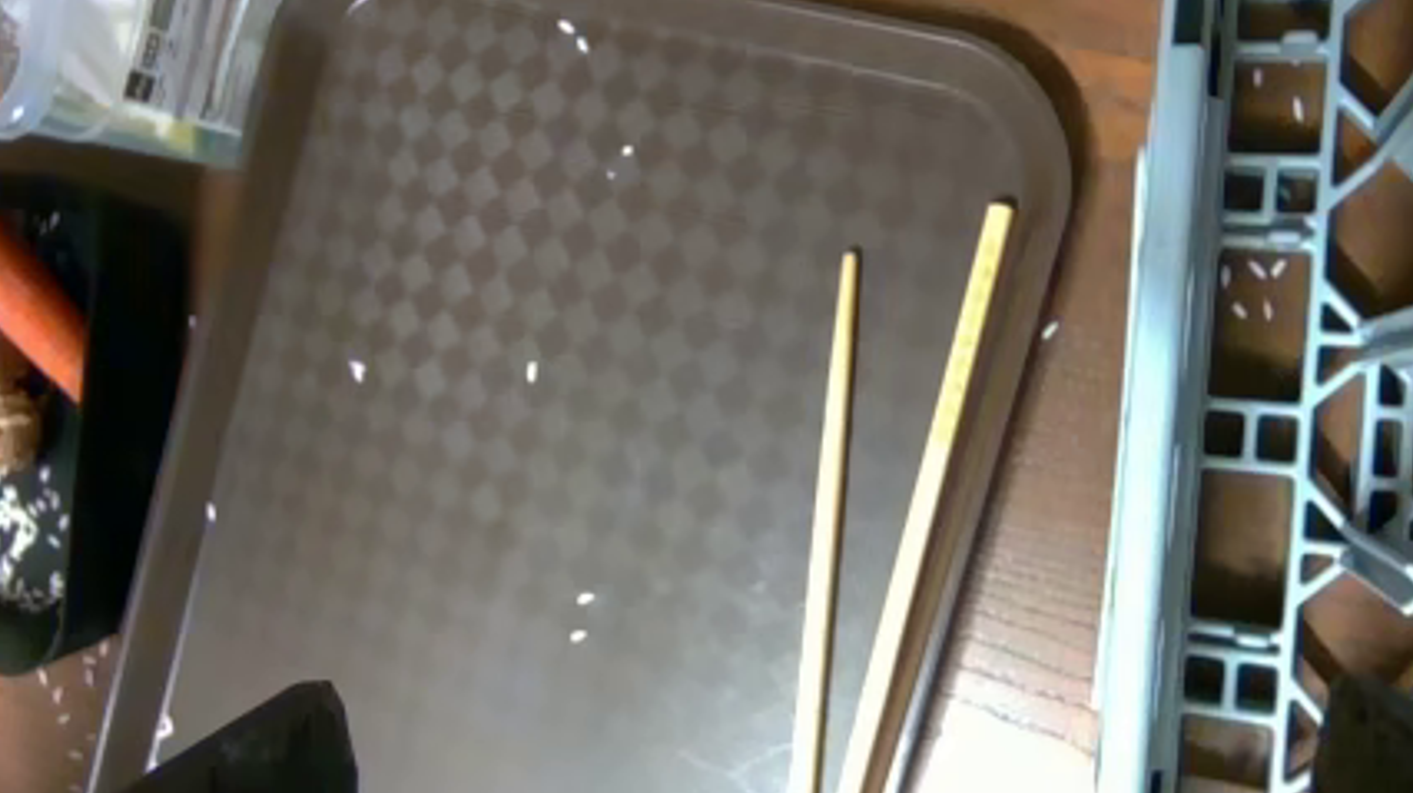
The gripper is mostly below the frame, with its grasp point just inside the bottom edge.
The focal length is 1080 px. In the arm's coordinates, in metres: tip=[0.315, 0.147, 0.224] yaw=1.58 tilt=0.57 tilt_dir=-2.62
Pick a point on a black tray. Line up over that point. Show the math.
Black tray: pixel (111, 250)
Where the gripper would land: (1082, 545)
Gap right in the image ~ -0.351 m
Gap up in the image ~ 0.099 m
Image right, in the arm's axes = (cos(yaw), sin(yaw)) = (cos(1.58), sin(1.58)) = (-0.009, 1.000)
Image up, in the arm's axes = (-sin(yaw), cos(yaw)) = (-1.000, -0.009)
Move = gap right * image right + gap up * image up = -0.351 * (-0.009, 1.000) + 0.099 * (-1.000, -0.009) = (-0.096, -0.352) m
Target = tip + move = (0.315, 0.147) + (-0.096, -0.352) = (0.219, -0.205) m
Length of the move = sqrt((-0.096)**2 + (-0.352)**2) = 0.365 m
Lined up already (within 0.02 m)? 0.365 >= 0.02, so no
